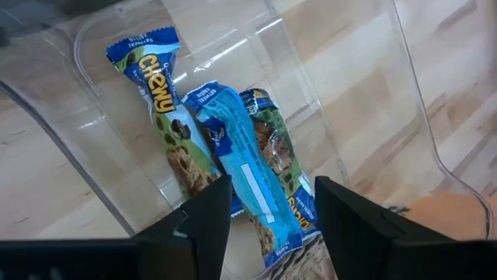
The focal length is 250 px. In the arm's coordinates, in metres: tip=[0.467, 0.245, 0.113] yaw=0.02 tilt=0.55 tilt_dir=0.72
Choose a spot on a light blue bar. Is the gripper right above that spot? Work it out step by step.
Light blue bar: at (248, 183)
Where the gripper would land: (227, 171)
Offset right in the picture ≈ 0.013 m
Offset up in the picture ≈ -0.007 m
Picture right, in the arm's axes = (cos(yaw), sin(yaw)) = (cos(0.02), sin(0.02)) = (1.000, 0.020)
Picture up, in the arm's axes = (-sin(yaw), cos(yaw)) = (-0.020, 1.000)
Move = offset right * picture right + offset up * picture up = 0.013 * (1.000, 0.020) + (-0.007) * (-0.020, 1.000) = (0.013, -0.007) m
New position = tip + move = (0.467, 0.245) + (0.013, -0.007) = (0.480, 0.238) m
Length of the move = sqrt(0.013^2 + (-0.007)^2) = 0.015 m
Lined up (within 0.02 m)? 0.015 < 0.02, so yes
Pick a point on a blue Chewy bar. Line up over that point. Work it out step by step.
Blue Chewy bar: at (161, 117)
Where the gripper would land: (227, 171)
Offset right in the picture ≈ -0.040 m
Offset up in the picture ≈ 0.034 m
Picture right, in the arm's axes = (cos(yaw), sin(yaw)) = (cos(0.02), sin(0.02)) = (1.000, 0.020)
Picture up, in the arm's axes = (-sin(yaw), cos(yaw)) = (-0.020, 1.000)
Move = offset right * picture right + offset up * picture up = -0.040 * (1.000, 0.020) + 0.034 * (-0.020, 1.000) = (-0.041, 0.033) m
New position = tip + move = (0.467, 0.245) + (-0.041, 0.033) = (0.426, 0.278) m
Length of the move = sqrt((-0.041)^2 + 0.033^2) = 0.053 m
Already lined up (within 0.02 m)? 0.053 >= 0.02, so no
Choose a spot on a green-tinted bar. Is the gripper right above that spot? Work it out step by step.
Green-tinted bar: at (273, 148)
Where the gripper would land: (227, 171)
Offset right in the picture ≈ 0.035 m
Offset up in the picture ≈ 0.015 m
Picture right, in the arm's axes = (cos(yaw), sin(yaw)) = (cos(0.02), sin(0.02)) = (1.000, 0.020)
Picture up, in the arm's axes = (-sin(yaw), cos(yaw)) = (-0.020, 1.000)
Move = offset right * picture right + offset up * picture up = 0.035 * (1.000, 0.020) + 0.015 * (-0.020, 1.000) = (0.035, 0.016) m
New position = tip + move = (0.467, 0.245) + (0.035, 0.016) = (0.502, 0.261) m
Length of the move = sqrt(0.035^2 + 0.016^2) = 0.038 m
Lined up (within 0.02 m)? 0.038 >= 0.02, so no
